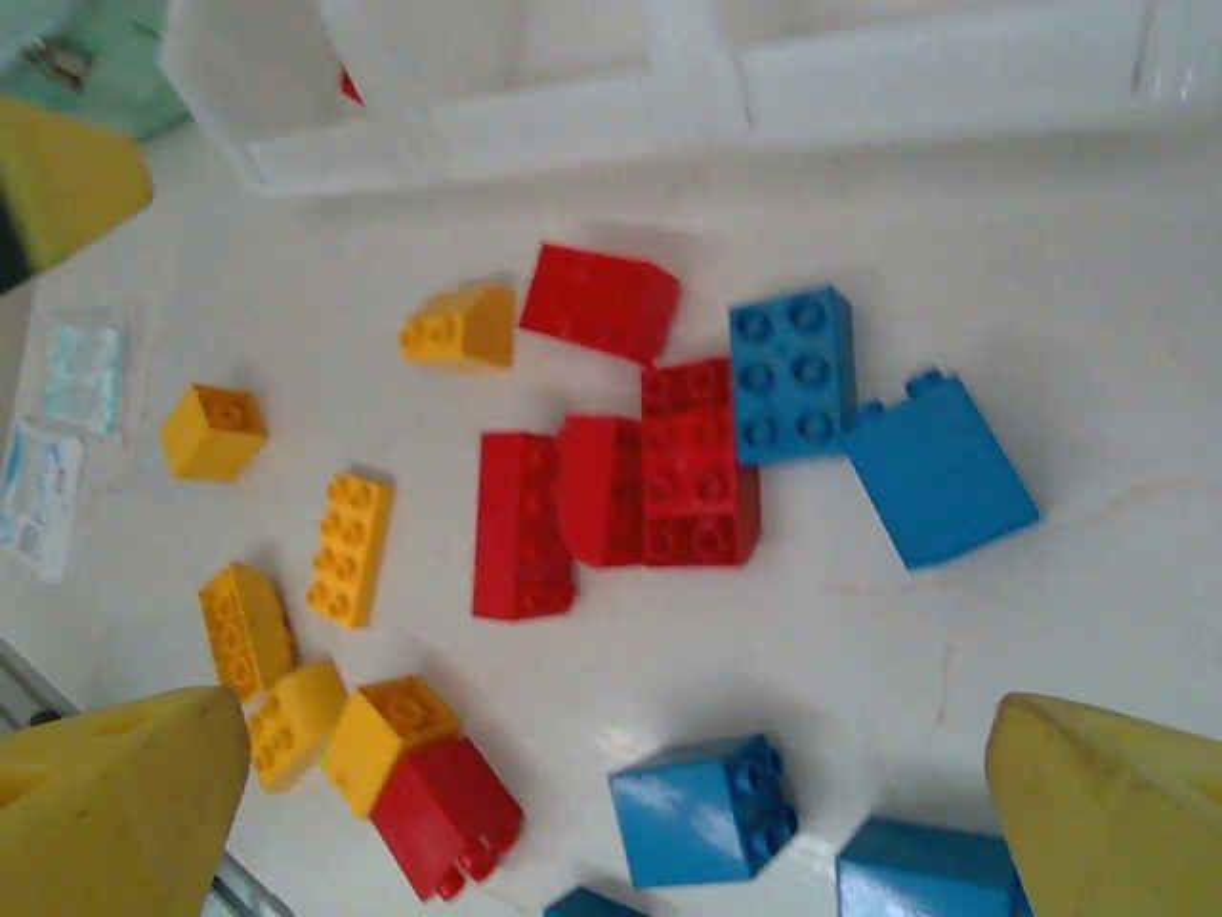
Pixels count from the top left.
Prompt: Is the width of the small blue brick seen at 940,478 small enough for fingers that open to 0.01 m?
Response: no

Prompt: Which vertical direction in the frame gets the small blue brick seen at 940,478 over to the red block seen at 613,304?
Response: up

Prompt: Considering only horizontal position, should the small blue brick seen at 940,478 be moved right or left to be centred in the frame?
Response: left

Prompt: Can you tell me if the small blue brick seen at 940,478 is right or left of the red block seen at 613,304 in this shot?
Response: right

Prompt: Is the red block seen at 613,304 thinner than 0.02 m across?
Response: no

